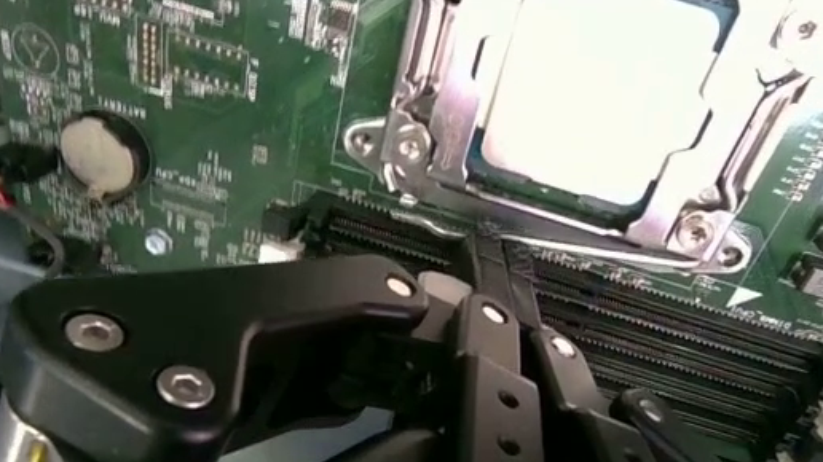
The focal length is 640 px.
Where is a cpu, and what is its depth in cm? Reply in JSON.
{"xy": [603, 67], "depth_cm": 13.0}
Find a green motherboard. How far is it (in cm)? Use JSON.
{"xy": [174, 62], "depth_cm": 15.1}
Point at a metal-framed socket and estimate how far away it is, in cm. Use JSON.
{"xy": [413, 142], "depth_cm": 14.7}
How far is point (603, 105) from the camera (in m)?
0.134
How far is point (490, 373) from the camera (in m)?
0.096
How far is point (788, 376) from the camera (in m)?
0.167
